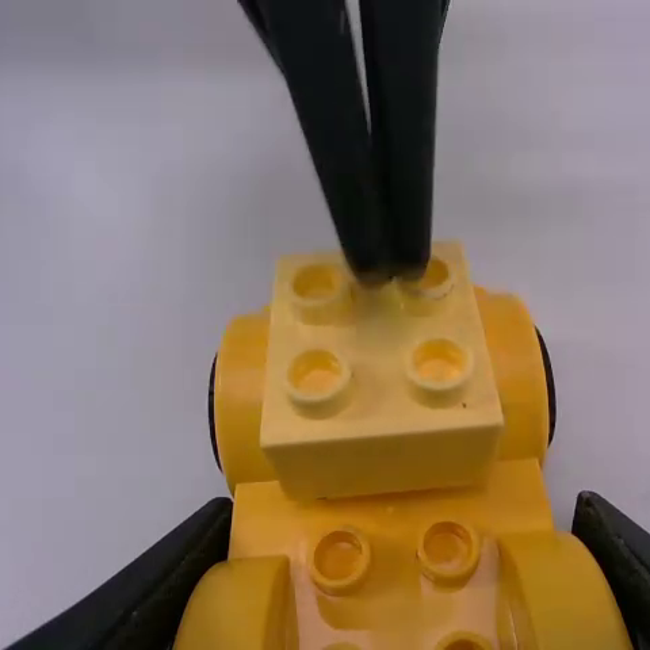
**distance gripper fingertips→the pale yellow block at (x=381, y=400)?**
approx 3.5 cm

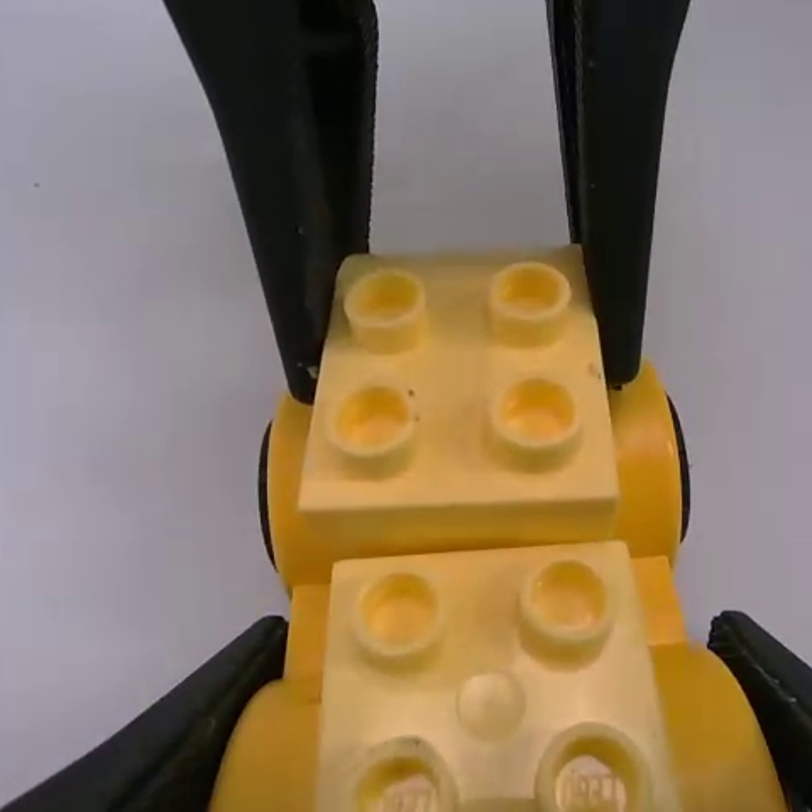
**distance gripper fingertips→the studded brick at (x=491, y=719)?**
approx 3.6 cm

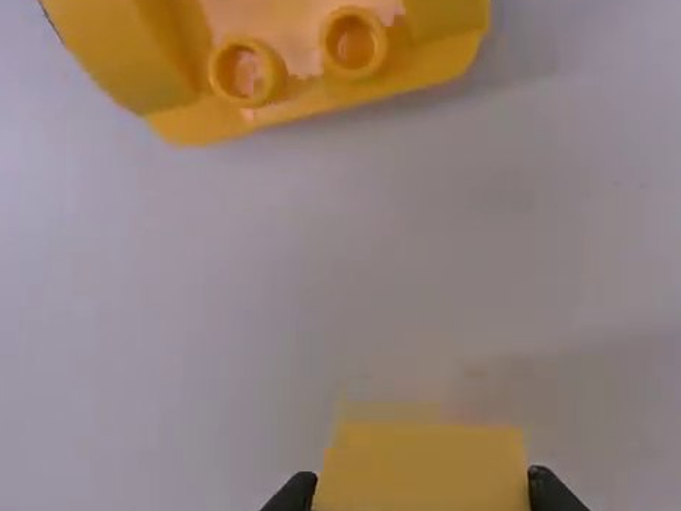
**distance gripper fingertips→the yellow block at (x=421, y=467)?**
approx 1.0 cm

